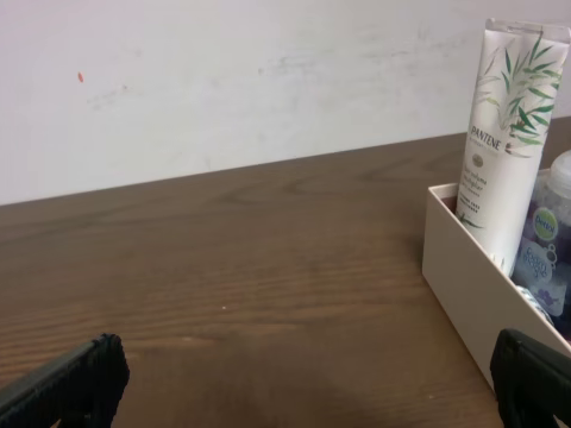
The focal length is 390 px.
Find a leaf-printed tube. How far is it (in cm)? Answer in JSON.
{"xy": [525, 49], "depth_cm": 22.2}
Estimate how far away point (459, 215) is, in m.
0.293
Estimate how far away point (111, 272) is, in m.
0.413
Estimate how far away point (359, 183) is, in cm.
52.5
